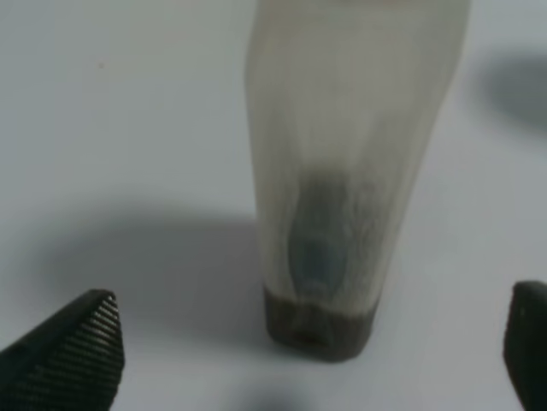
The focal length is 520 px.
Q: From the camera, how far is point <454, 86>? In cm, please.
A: 31.8 centimeters
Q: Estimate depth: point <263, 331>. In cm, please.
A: 20.2 centimeters
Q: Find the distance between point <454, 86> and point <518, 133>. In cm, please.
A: 5.0 centimeters
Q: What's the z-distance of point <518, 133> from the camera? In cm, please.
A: 28.8 centimeters
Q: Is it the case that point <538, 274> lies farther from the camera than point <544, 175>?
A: no
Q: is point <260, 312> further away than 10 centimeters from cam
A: yes
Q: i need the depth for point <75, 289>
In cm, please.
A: 21.4 centimeters
